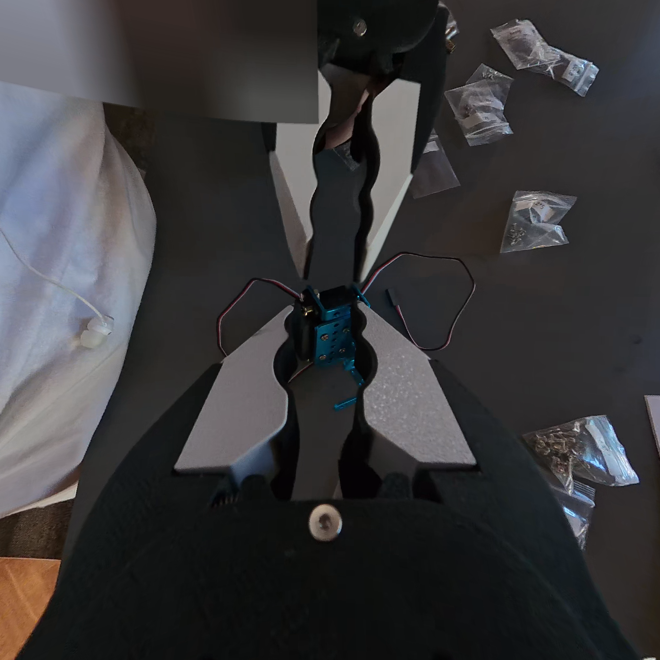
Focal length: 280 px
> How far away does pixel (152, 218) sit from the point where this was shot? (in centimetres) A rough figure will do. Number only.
23
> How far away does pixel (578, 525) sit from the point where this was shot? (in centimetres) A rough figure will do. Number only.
17
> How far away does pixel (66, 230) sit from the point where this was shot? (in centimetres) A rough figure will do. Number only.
17
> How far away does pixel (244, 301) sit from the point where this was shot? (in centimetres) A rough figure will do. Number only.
22
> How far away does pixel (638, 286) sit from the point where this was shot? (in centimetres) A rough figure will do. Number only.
21
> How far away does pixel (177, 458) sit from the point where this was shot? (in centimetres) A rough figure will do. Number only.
6
